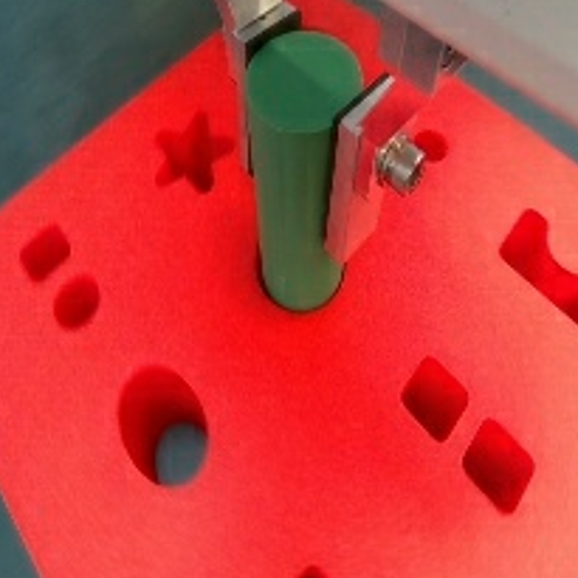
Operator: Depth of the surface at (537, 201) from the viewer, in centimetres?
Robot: It's 18.8 centimetres away.
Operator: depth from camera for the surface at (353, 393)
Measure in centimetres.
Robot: About 15.6 centimetres.
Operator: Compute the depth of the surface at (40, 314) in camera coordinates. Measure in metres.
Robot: That's 0.169 metres.
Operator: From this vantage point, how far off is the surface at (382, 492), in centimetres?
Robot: I'd estimate 14.3 centimetres.
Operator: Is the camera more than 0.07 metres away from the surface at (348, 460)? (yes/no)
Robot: Yes.
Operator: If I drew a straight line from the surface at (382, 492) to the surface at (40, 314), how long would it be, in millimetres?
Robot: ~136 millimetres
